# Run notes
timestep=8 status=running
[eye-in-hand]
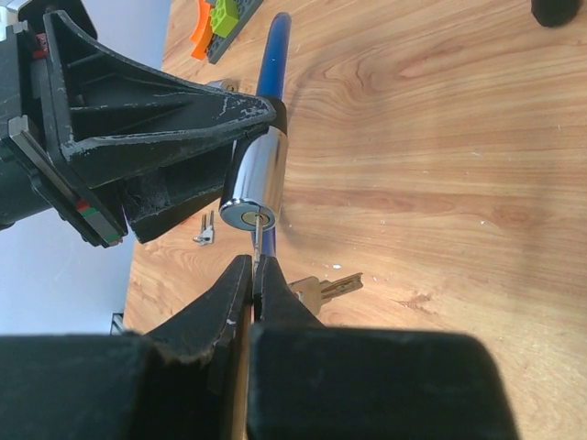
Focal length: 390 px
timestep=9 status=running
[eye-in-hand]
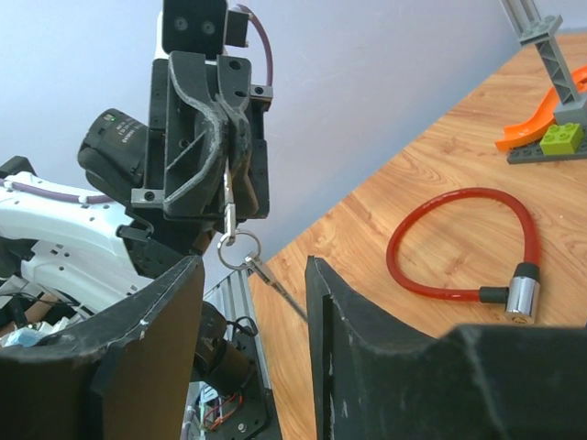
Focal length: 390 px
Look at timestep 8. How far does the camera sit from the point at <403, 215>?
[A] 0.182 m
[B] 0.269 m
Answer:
B
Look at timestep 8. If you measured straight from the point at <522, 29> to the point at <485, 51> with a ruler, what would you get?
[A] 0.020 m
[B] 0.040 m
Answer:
A
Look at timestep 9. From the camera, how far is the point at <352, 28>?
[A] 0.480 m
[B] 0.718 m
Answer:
B
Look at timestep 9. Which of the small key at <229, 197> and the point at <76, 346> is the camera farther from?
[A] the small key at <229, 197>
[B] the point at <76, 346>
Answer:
A
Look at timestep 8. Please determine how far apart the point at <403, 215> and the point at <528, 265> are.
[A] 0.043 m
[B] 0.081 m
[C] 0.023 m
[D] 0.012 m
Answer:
B
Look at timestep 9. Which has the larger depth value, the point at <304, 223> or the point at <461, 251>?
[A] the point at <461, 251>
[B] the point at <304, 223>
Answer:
B
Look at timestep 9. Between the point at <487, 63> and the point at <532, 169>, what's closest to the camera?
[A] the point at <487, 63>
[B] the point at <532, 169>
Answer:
B
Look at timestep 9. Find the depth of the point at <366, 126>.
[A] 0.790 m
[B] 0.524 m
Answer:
A
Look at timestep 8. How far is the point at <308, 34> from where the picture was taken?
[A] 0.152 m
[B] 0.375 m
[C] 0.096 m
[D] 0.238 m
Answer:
B
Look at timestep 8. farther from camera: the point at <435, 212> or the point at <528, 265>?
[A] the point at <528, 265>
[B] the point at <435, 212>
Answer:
B
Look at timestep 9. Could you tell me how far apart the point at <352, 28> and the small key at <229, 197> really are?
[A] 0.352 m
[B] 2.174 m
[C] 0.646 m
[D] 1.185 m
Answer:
C
